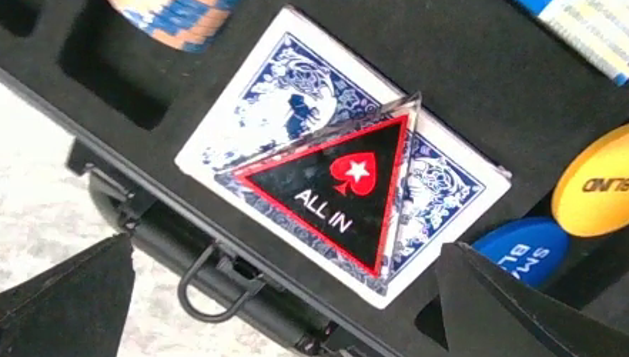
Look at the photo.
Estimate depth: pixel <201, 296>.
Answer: 306 mm.
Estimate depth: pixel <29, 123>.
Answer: 278 mm.
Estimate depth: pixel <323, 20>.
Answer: 189 mm.
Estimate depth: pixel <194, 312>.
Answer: 275 mm.
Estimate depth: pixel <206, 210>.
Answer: 221 mm.
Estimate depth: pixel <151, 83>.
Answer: 226 mm.
